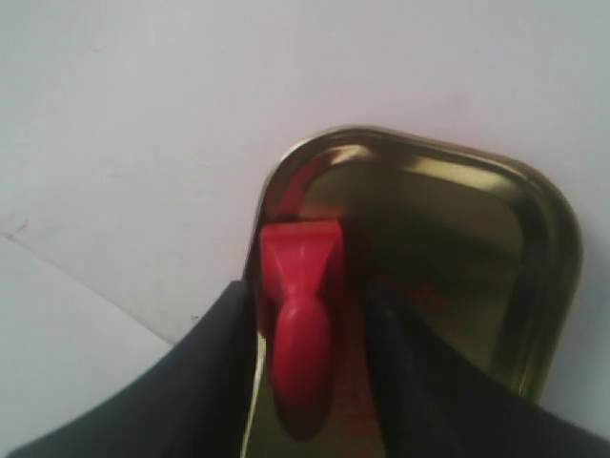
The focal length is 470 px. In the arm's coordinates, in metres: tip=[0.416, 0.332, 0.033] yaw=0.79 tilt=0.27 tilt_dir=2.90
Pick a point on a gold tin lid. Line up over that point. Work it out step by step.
Gold tin lid: at (457, 218)
Going straight down, the gripper lands at: (310, 339)
Error right in the image ≈ 0.038 m
Error up in the image ≈ 0.030 m
Image right, in the arm's axes = (cos(yaw), sin(yaw)) = (cos(0.79), sin(0.79)) = (0.704, 0.710)
Image up, in the arm's axes = (-sin(yaw), cos(yaw)) = (-0.710, 0.704)
Move = error right × image right + error up × image up = 0.038 × (0.704, 0.710) + 0.030 × (-0.710, 0.704) = (0.005, 0.048) m
New position = tip + move = (0.416, 0.332) + (0.005, 0.048) = (0.421, 0.380) m
Distance to move = √(0.005² + 0.048²) = 0.048 m
Lined up to begin with (within 0.02 m)? 0.048 ≥ 0.02, so no
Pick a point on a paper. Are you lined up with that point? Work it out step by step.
Paper: at (67, 363)
Going straight down, the gripper lands at: (310, 339)
Error right in the image ≈ -0.079 m
Error up in the image ≈ -0.020 m
Image right, in the arm's axes = (cos(yaw), sin(yaw)) = (cos(0.79), sin(0.79)) = (0.704, 0.710)
Image up, in the arm's axes = (-sin(yaw), cos(yaw)) = (-0.710, 0.704)
Move = error right × image right + error up × image up = -0.079 × (0.704, 0.710) + (-0.020) × (-0.710, 0.704) = (-0.041, -0.070) m
New position = tip + move = (0.416, 0.332) + (-0.041, -0.070) = (0.375, 0.262) m
Distance to move = √((-0.041)² + (-0.070)²) = 0.081 m
Lined up (within 0.02 m)? 0.081 ≥ 0.02, so no
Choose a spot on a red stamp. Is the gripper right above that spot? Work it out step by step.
Red stamp: at (300, 285)
Going straight down, the gripper lands at: (310, 339)
Error right in the image ≈ -0.001 m
Error up in the image ≈ 0.019 m
Image right, in the arm's axes = (cos(yaw), sin(yaw)) = (cos(0.79), sin(0.79)) = (0.704, 0.710)
Image up, in the arm's axes = (-sin(yaw), cos(yaw)) = (-0.710, 0.704)
Move = error right × image right + error up × image up = -0.001 × (0.704, 0.710) + 0.019 × (-0.710, 0.704) = (-0.014, 0.013) m
New position = tip + move = (0.416, 0.332) + (-0.014, 0.013) = (0.402, 0.345) m
Distance to move = √((-0.014)² + 0.013²) = 0.019 m
Lined up (within 0.02 m)? 0.019 < 0.02, so yes
